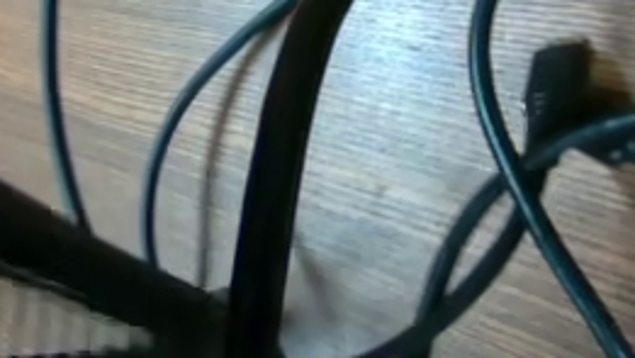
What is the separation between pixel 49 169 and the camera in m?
0.37

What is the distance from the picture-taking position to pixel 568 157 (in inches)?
9.04

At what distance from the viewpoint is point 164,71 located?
0.33 m

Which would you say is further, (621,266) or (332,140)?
(332,140)

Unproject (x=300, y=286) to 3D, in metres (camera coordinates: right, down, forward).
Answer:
(-0.007, 0.038, 0.283)

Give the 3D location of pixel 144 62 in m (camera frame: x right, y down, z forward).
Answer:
(-0.075, -0.050, 0.333)

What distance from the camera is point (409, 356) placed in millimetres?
257

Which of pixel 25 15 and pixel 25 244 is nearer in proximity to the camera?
pixel 25 244

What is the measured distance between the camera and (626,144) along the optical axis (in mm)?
212

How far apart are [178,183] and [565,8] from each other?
0.534 feet

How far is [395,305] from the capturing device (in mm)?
261

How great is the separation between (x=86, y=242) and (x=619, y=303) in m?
0.15

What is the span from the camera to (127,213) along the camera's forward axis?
336 mm

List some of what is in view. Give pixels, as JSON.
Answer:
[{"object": "cables", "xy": [295, 120]}]

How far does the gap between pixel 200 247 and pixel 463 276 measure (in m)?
0.11

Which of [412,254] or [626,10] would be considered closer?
[626,10]

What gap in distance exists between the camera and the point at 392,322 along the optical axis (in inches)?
10.29

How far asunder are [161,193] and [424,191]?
0.12m
